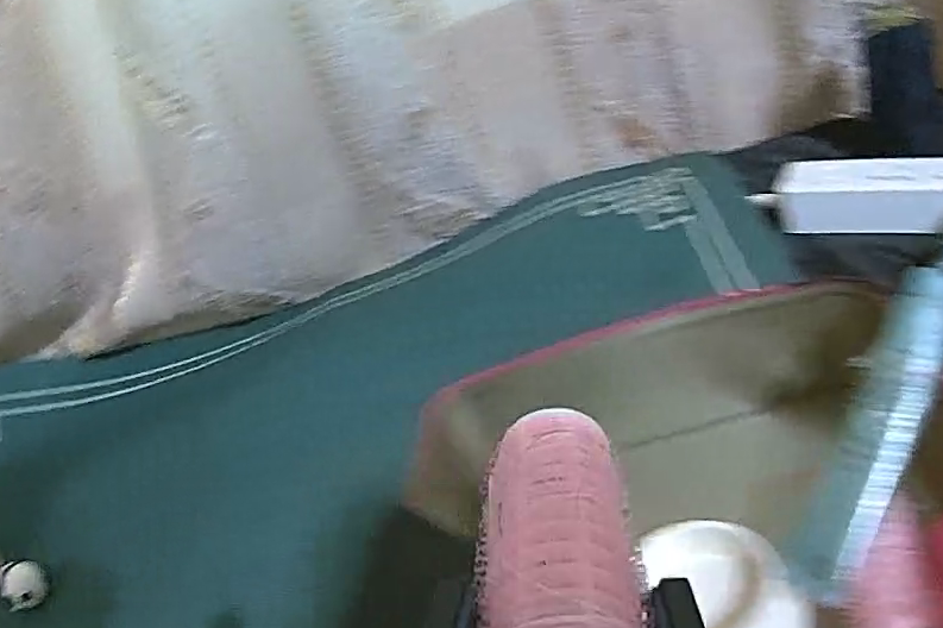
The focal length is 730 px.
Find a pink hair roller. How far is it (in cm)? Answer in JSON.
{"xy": [563, 621], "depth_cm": 10.3}
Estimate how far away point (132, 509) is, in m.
0.422
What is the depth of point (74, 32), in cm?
38.6
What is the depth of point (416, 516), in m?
0.216
